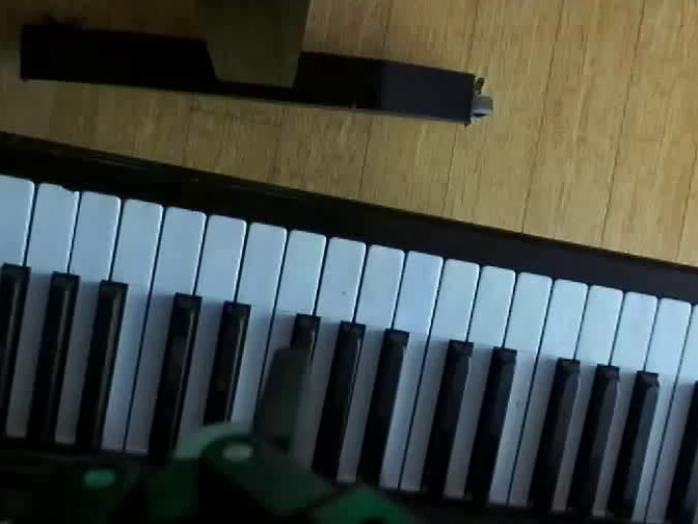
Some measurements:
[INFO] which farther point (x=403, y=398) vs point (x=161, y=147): Point (x=161, y=147).
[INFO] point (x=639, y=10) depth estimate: 1236 millimetres.
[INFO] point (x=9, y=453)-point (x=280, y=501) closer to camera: Point (x=280, y=501).
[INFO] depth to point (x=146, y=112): 1184 millimetres.
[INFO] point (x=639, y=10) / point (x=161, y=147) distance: 789 millimetres.
